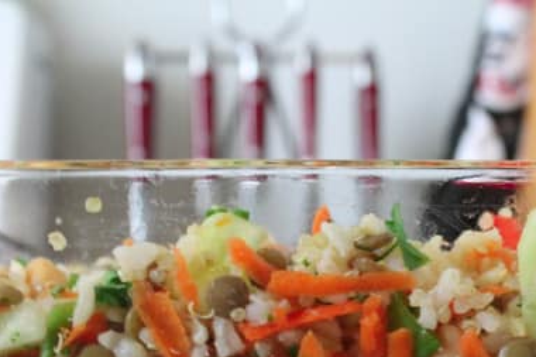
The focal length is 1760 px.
The length of the shredded carrot located at [337, 284] is about 2 centimetres.
The distance between the lens and the shredded carrot located at [337, 284] is 26 centimetres.
